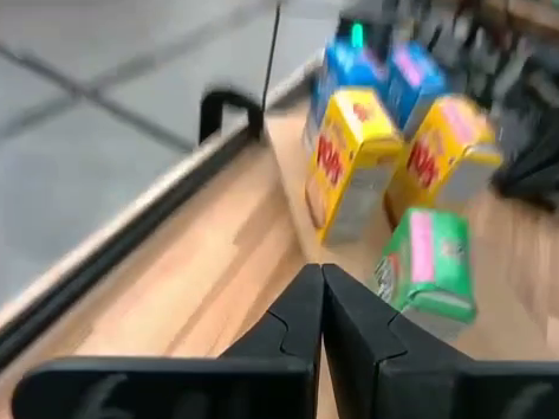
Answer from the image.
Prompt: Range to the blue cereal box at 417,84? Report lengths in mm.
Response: 369 mm

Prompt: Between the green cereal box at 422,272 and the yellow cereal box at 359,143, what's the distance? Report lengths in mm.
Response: 111 mm

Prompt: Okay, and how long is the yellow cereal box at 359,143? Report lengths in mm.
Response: 140 mm

